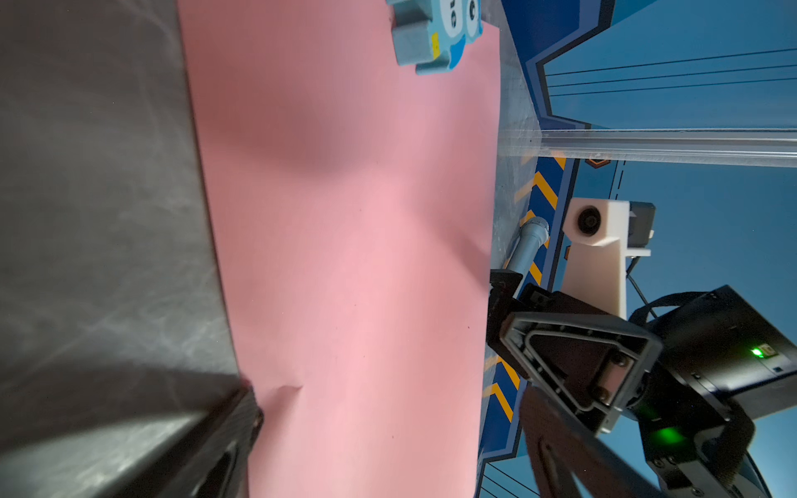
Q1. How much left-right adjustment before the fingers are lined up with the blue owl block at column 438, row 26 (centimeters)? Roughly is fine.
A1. Right 2 cm

